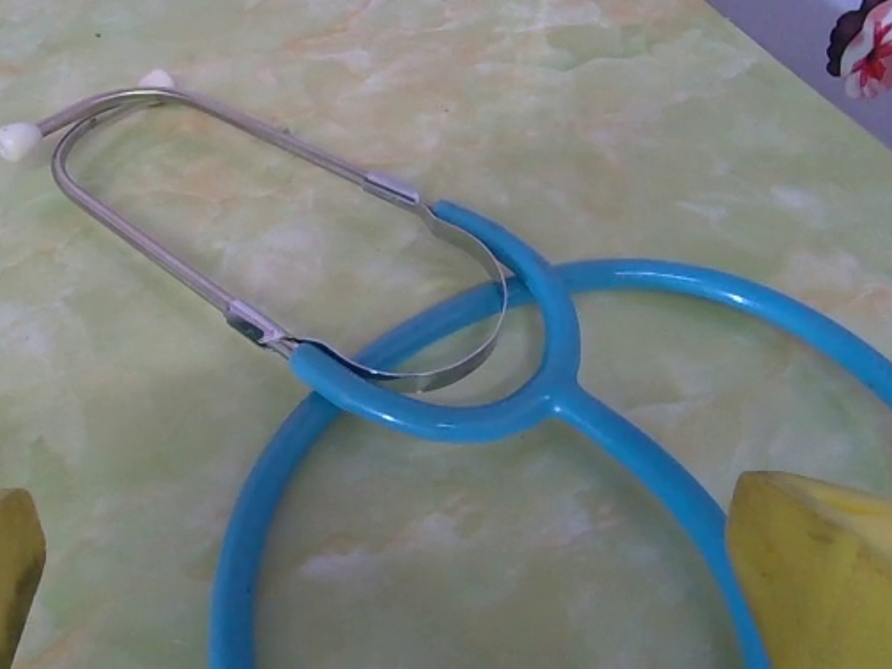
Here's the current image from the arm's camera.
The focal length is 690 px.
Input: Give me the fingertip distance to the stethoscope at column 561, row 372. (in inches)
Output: 3.2
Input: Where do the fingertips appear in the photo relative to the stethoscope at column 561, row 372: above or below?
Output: below
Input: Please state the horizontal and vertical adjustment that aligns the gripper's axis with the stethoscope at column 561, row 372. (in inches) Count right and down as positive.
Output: [1.7, 0.9]
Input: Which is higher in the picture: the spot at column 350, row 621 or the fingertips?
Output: the fingertips
